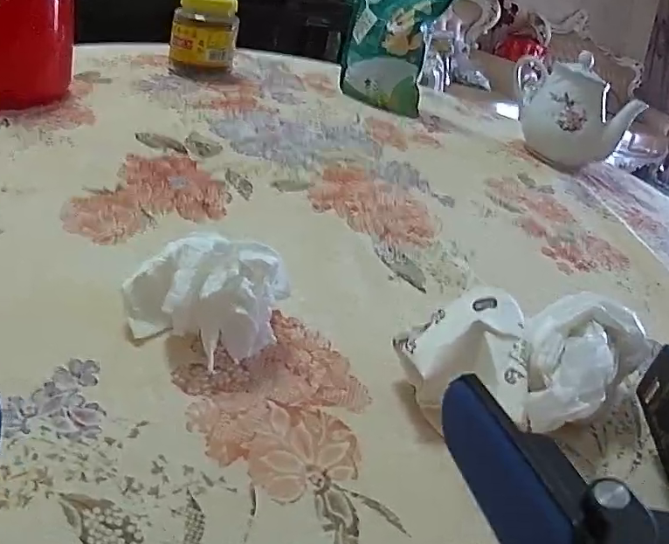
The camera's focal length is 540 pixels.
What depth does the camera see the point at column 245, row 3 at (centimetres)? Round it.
The point at column 245, row 3 sits about 219 centimetres away.
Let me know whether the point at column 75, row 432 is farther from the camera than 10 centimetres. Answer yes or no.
Yes
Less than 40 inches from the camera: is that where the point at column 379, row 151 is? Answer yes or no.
Yes
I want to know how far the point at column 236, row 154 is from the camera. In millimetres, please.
Around 461 millimetres.
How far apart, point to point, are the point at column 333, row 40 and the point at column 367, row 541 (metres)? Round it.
approx 2.68 metres
